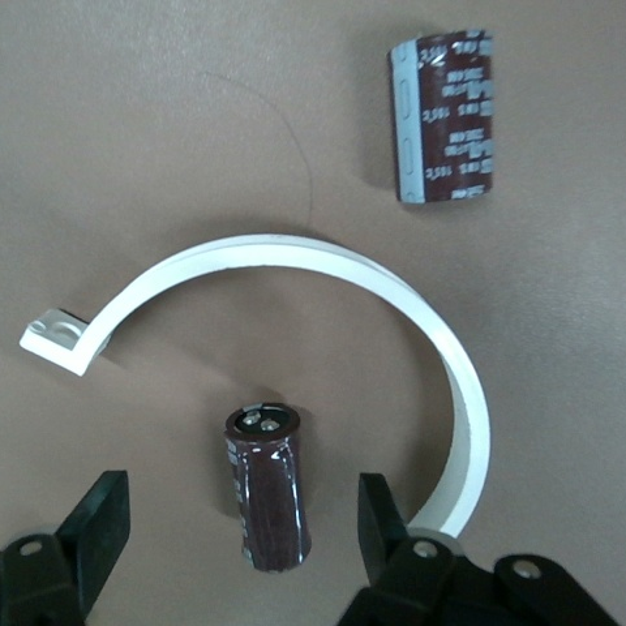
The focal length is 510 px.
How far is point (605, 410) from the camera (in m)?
0.200
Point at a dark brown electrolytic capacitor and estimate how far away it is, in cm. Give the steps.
Pixel: (270, 485)
Edges: (260, 405), (275, 571)
Size in pixels = √((275 − 260)² + (571 − 405)²) = 167 px
Physical size ≈ 6.6 cm
Depth = focal length × physical size / size in pixels = 510 × 6.6 / 167 = 20.2 cm
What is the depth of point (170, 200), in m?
0.185
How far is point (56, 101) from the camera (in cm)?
17.7
